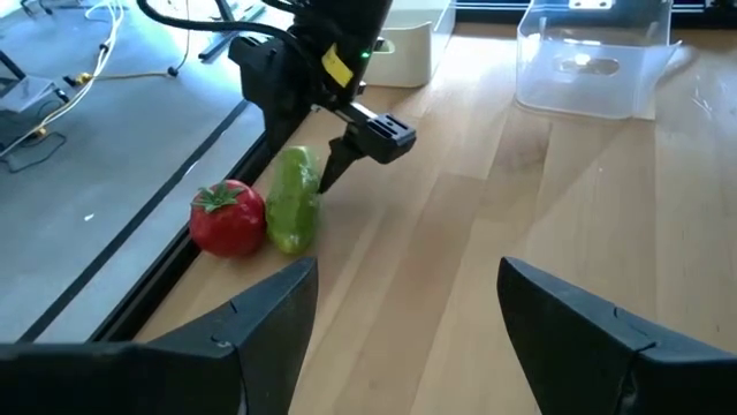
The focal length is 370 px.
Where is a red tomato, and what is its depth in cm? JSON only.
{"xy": [226, 217], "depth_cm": 31.2}
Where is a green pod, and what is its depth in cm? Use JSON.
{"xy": [293, 201], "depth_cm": 33.1}
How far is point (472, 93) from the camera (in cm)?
44.9
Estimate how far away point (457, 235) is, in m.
0.328
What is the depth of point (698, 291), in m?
0.265
